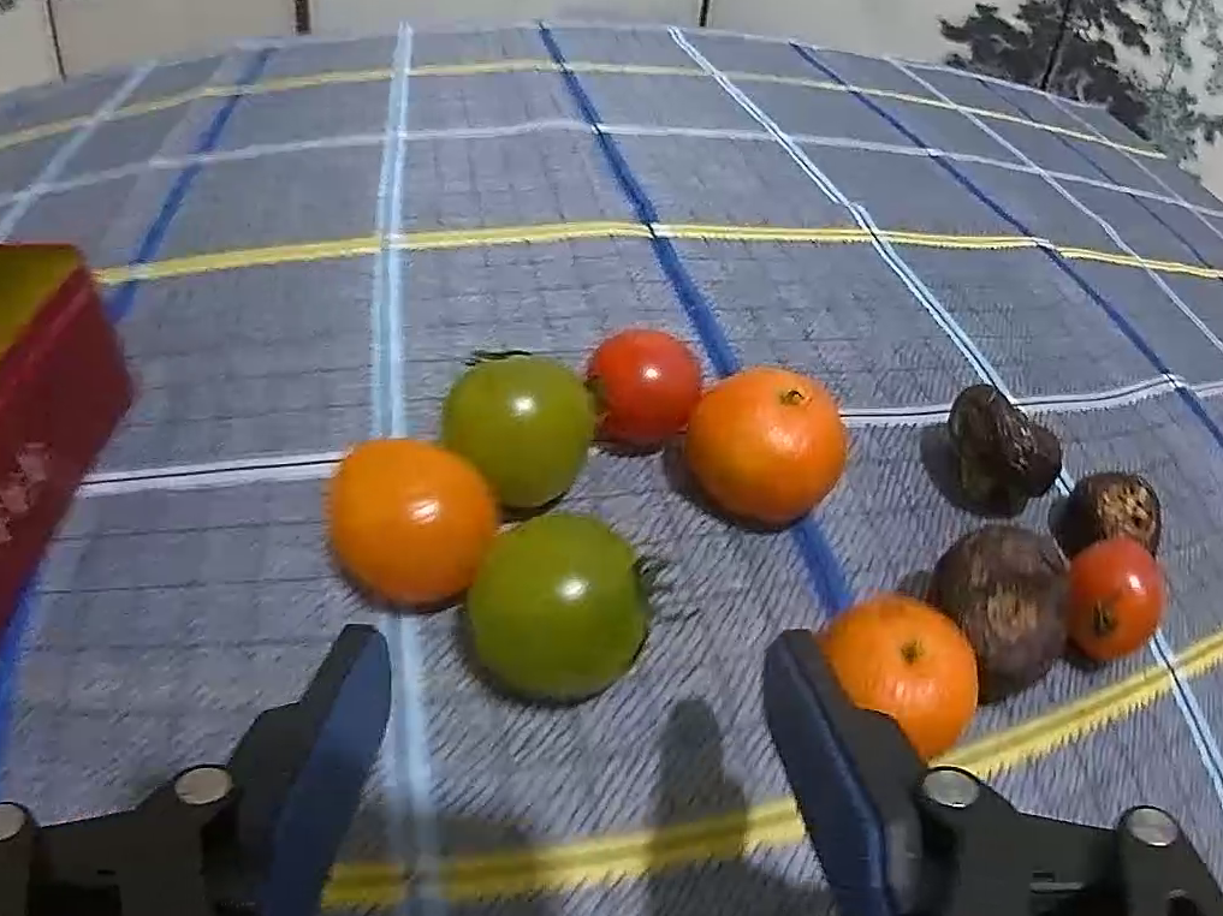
[request] The gripper's maximum opening is 0.02 m. Is the green fruit at (554, 606) too wide to go between the fingers?
A) No B) Yes
[reply] B)
[request] Camera directions only: what left/right, up/down and forward/back move takes the green fruit at (554, 606) to the red tomato at (647, 384)?
A) left by 0.02 m, down by 0.05 m, forward by 0.06 m B) left by 0.02 m, up by 0.05 m, forward by 0.06 m C) right by 0.02 m, down by 0.05 m, forward by 0.06 m D) right by 0.02 m, up by 0.05 m, forward by 0.06 m
[reply] D)
